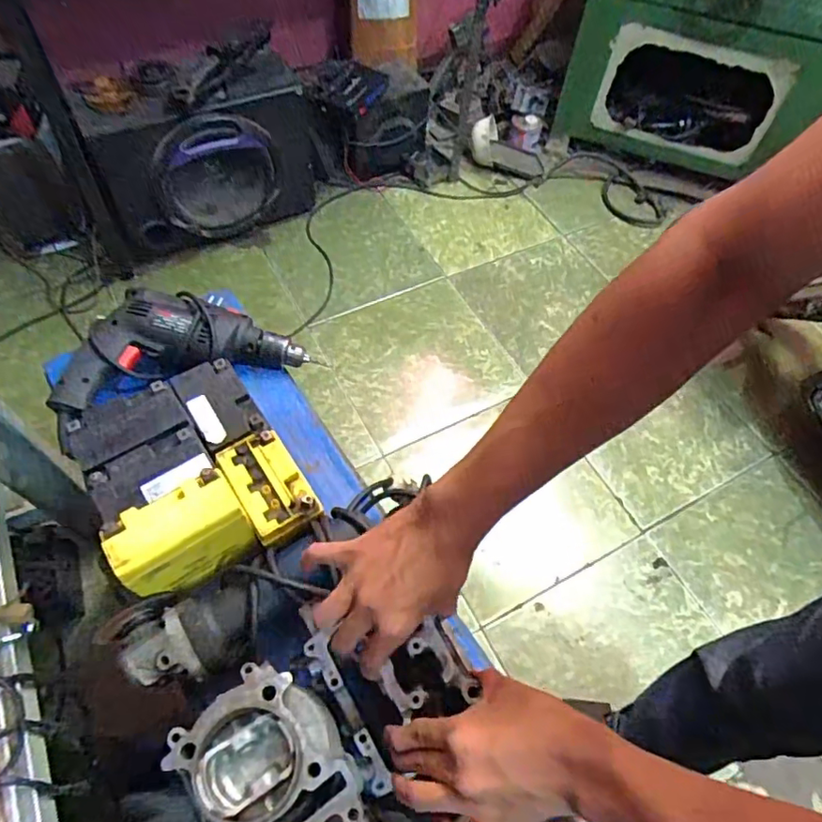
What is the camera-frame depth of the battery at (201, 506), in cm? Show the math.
Edge pixels: (117, 580), (299, 467)
Physical span across the view ~ 21.1 cm
Span in pixels = sqrt((299 - 117)**2 + (580 - 467)**2) = 214 px
Focal length ~ 570 px
Depth = focal length * physical span / span in pixels = 570 * 21.1 / 214 = 56.2 cm
